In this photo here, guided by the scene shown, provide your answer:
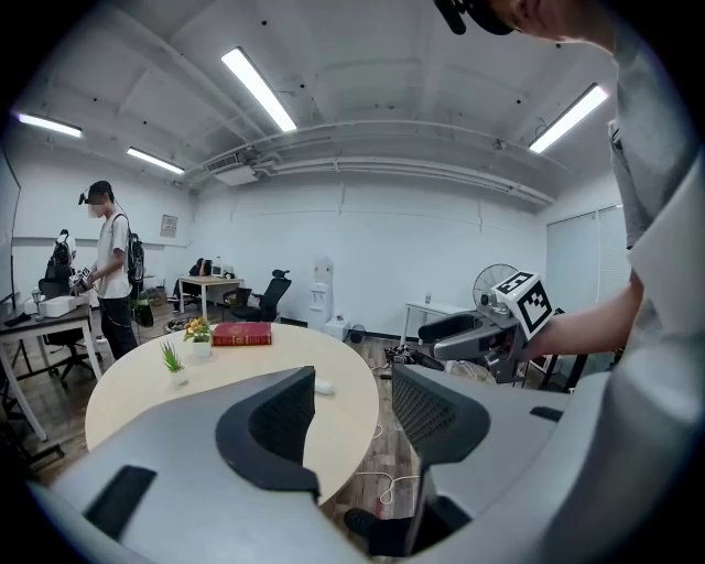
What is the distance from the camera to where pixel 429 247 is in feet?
8.561

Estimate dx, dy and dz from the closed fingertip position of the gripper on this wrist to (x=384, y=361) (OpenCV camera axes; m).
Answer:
(0.410, 0.979, 1.931)

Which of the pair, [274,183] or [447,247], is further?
[274,183]

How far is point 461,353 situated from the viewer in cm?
18.0

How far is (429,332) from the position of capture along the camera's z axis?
28.2cm

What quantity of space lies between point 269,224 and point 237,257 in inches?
42.10

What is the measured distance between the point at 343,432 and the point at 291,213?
3.371 metres

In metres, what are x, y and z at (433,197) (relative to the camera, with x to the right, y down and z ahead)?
(1.412, -1.510, 2.570)

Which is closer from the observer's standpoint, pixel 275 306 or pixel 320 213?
pixel 275 306

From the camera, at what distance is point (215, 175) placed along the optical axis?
2.518 meters

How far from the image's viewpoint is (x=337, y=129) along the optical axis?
214.5 cm

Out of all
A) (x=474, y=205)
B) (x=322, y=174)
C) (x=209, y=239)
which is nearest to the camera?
(x=474, y=205)

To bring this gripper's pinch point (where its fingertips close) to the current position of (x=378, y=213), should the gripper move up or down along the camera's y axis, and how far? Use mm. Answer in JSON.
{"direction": "up", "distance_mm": 1269}

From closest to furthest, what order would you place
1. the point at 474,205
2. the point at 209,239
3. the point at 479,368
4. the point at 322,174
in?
the point at 479,368 → the point at 474,205 → the point at 322,174 → the point at 209,239

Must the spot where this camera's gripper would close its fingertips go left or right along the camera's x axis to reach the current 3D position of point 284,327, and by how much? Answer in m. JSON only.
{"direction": "left", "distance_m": 0.417}

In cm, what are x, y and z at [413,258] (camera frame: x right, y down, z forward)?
(100.7, -41.8, 265.6)

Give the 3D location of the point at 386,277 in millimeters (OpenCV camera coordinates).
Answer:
(552, -106, 2743)

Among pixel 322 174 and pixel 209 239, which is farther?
pixel 209 239

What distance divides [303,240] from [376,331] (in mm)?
2096

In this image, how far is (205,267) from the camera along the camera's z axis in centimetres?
313.1

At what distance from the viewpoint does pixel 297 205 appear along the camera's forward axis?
2.943 metres

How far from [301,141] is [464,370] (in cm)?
433.2

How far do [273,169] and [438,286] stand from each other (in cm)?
353.6

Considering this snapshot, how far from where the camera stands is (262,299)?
6.889 feet

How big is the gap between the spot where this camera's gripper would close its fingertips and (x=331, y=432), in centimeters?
36.0

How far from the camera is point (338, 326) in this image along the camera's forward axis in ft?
8.179

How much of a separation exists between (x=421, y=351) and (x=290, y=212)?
3394 millimetres
